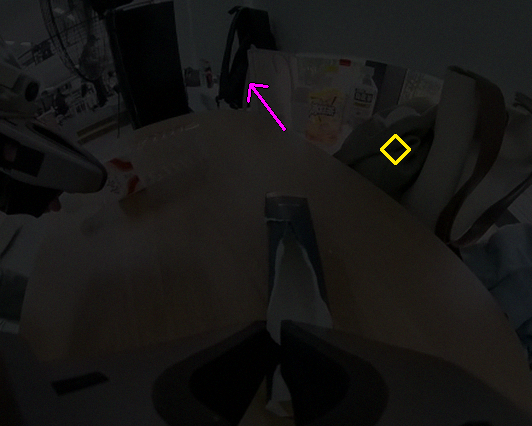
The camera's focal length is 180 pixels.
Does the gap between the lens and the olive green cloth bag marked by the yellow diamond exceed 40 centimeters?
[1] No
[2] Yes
1

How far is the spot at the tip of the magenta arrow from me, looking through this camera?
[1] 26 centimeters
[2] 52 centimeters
2

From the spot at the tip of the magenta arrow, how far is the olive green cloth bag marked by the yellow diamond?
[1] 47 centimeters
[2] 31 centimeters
1

